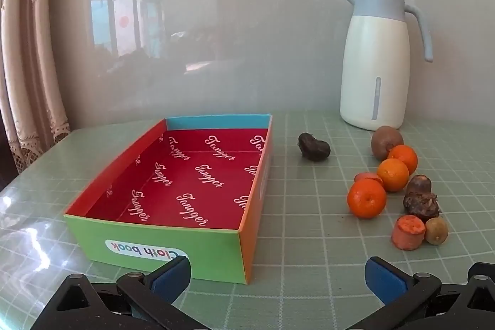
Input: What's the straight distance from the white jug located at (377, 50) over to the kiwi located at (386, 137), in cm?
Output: 16.7 centimeters
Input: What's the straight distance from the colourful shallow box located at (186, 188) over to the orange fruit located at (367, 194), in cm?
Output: 20.3 centimeters
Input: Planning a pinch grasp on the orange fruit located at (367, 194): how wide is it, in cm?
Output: 3.9 centimeters
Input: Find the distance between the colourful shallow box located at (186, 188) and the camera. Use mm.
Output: 305 millimeters
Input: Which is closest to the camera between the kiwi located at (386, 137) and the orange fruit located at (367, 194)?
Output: the orange fruit
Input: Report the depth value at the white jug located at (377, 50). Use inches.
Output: 14.7 inches
